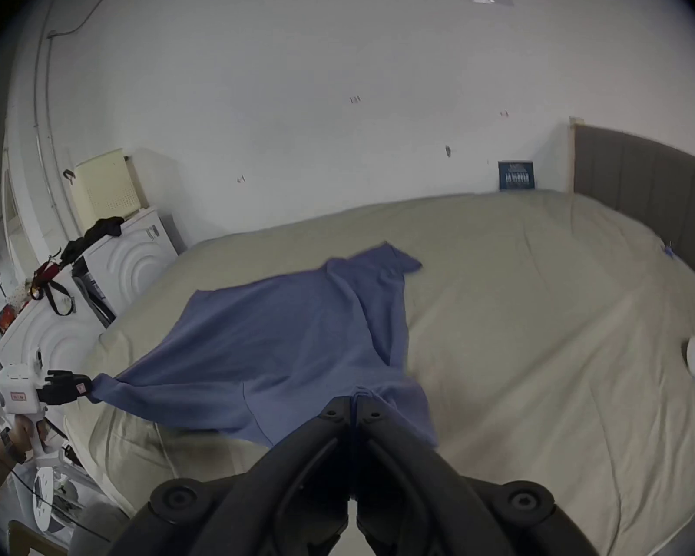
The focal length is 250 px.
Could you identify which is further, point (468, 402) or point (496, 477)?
point (468, 402)

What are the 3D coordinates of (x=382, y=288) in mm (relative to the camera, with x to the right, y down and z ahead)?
(66, 20, 465)

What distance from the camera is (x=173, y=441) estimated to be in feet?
0.89

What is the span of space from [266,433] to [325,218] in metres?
0.86

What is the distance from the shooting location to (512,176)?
87.5cm

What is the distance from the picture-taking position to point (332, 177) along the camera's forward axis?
41.37 inches

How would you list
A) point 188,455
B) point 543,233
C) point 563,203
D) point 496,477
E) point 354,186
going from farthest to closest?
1. point 354,186
2. point 563,203
3. point 543,233
4. point 188,455
5. point 496,477

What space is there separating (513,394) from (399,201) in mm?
869

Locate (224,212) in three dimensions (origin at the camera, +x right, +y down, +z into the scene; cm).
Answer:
(-68.2, -37.1, 123.9)

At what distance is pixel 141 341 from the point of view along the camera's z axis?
54.4cm

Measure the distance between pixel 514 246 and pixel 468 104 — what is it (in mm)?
701

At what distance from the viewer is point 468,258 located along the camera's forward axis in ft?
1.61

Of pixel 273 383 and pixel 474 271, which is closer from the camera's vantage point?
pixel 273 383

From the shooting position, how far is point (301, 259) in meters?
0.69

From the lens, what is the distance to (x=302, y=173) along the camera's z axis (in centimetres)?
106.3

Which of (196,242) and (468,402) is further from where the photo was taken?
(196,242)

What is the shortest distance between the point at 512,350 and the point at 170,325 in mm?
785

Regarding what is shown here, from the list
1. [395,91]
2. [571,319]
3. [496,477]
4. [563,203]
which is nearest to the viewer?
[496,477]

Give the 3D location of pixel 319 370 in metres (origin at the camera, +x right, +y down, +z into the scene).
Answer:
(-0.039, 0.124, 0.315)

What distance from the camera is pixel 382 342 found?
0.35 metres

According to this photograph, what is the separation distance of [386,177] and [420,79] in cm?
46.0

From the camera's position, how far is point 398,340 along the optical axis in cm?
35.1

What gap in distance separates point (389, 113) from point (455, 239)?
646 millimetres
